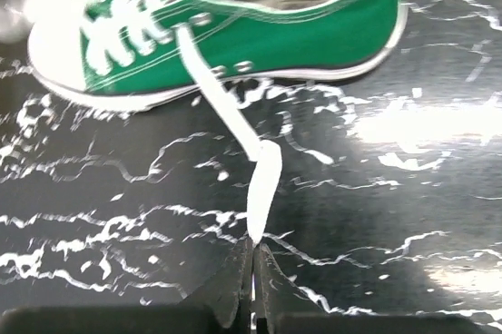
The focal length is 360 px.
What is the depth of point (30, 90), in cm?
30.7
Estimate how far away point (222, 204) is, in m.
0.26
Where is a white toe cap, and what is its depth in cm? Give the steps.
Position in the image: (54, 42)
Opposite edges: (52, 18), (58, 84)
Apparent size = √((58 - 52)² + (84 - 18)²) = 66 px
True size ≈ 4.6 cm
Distance = focal length · true size / apparent size = 360 · 4.6 / 66 = 25.1 cm
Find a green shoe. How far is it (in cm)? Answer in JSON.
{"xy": [135, 57], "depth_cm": 22.7}
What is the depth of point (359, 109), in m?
0.23
